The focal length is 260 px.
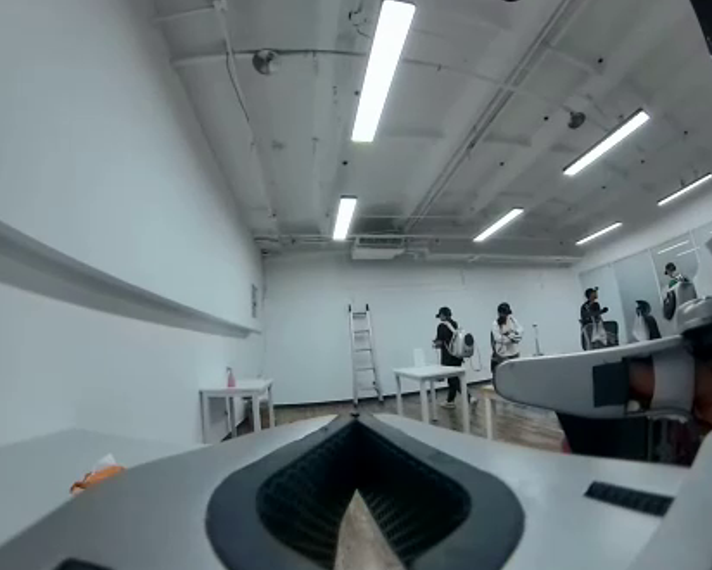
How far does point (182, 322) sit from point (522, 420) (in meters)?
3.975

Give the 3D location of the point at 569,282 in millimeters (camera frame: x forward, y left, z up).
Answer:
(6028, -5867, 95)

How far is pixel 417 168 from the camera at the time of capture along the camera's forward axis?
136.71 inches

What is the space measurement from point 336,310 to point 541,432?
3852 mm

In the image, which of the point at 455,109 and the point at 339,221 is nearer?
the point at 455,109

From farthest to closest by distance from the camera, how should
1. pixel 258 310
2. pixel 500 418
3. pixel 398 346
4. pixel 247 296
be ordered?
pixel 398 346
pixel 258 310
pixel 247 296
pixel 500 418

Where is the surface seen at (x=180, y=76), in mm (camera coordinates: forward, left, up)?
(1487, 1362, 1643)

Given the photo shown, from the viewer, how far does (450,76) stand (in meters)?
2.127

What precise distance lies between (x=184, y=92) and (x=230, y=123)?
0.557m

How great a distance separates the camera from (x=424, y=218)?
16.223 ft

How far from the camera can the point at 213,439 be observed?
2.225m

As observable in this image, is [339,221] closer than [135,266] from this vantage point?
No

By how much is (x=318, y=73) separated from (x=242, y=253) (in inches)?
99.54

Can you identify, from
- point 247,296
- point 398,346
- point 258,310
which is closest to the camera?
point 247,296

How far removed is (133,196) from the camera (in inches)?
46.40

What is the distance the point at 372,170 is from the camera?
3.410 metres

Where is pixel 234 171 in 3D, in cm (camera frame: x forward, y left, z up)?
(275.8, 142.3, 133.6)

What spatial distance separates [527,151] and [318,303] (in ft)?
14.458

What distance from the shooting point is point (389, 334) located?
16.531ft

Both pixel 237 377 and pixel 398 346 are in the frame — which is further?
pixel 398 346

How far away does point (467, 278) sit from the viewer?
5584 millimetres

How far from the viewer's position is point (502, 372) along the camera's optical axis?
0.435 feet

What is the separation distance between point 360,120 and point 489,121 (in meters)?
1.789
